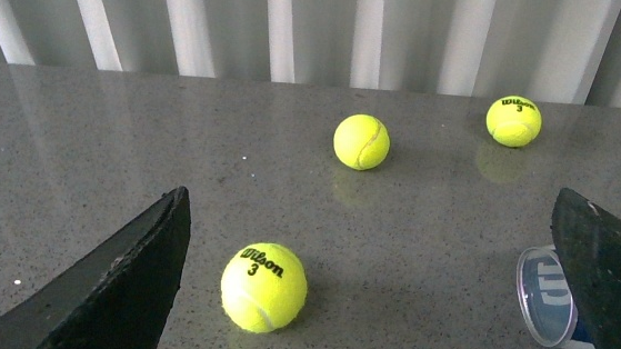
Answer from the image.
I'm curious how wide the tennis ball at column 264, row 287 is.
7 cm

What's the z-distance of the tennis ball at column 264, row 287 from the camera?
33 cm

